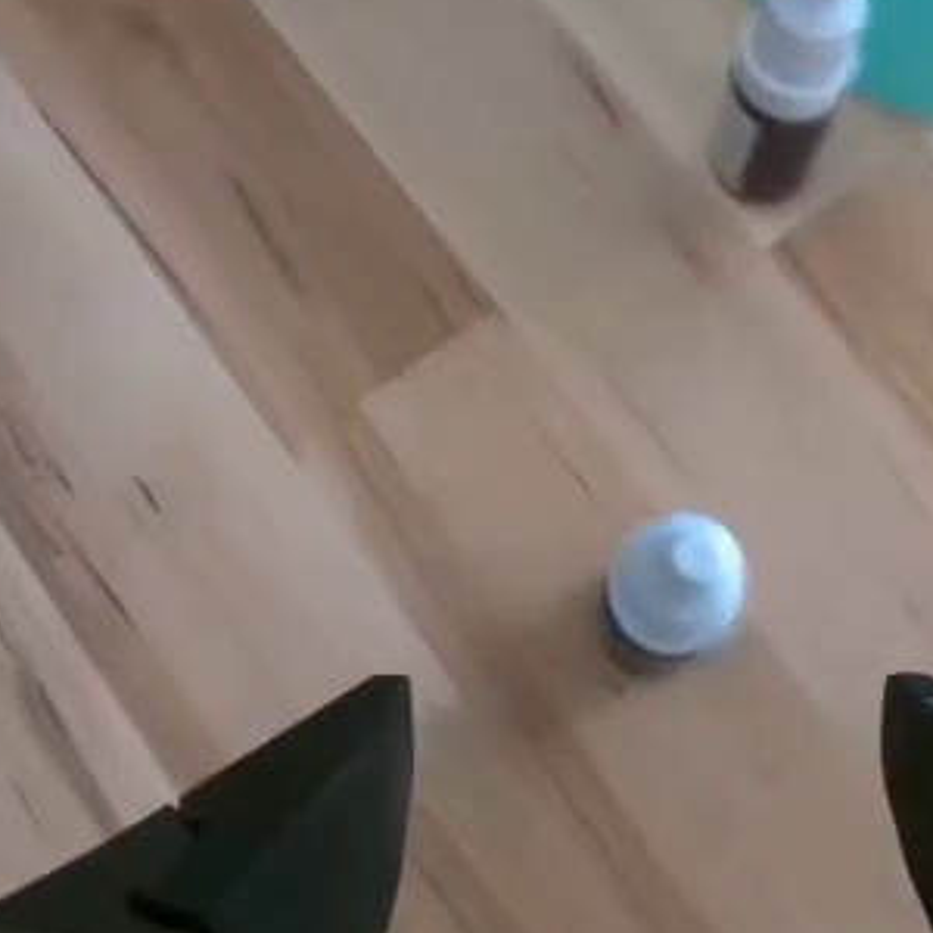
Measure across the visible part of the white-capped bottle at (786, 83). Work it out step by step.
Real size ≈ 1.7 cm
Opposite edges: (732, 62), (836, 103)
Size in pixels = √((836 − 732)² + (103 − 62)²) = 112 px
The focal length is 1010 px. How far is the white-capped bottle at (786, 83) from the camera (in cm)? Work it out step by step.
Distance = focal length × real size ÷ size in pixels = 1010 × 1.7 ÷ 112 = 15.3 cm
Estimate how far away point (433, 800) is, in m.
0.16
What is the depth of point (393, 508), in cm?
16.8
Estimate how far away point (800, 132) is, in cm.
16.1
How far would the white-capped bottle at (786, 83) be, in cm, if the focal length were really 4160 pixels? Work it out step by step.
Distance = focal length × real size ÷ size in pixels = 4160 × 1.7 ÷ 112 = 63.1 cm
